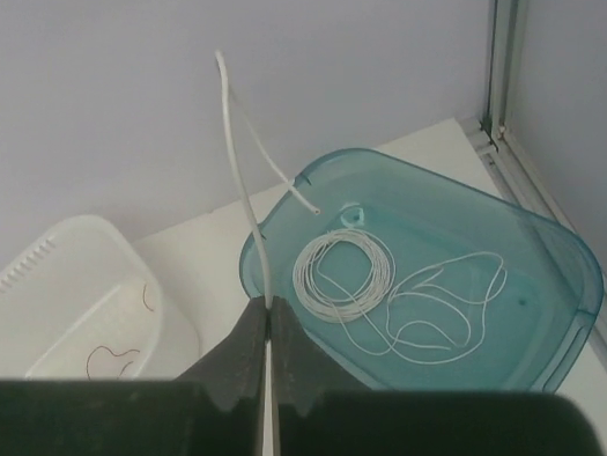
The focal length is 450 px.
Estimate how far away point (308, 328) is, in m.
0.585
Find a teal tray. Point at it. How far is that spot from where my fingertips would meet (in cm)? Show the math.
Where the fingertips would meet: pixel (266, 310), depth ≈ 14.9 cm
Teal tray: pixel (547, 262), depth ≈ 49.3 cm
Ahead = object depth - fingertip depth = 49.3 - 14.9 = 34.4 cm
Right of the fingertips ≈ 30.6 cm
Down from the fingertips ≈ -1.2 cm
Distance = √(ahead² + right² + down²) = √(34.4² + 30.6² + (-1.2)²) = 46.1 cm
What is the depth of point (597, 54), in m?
0.412
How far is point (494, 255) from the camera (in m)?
0.545
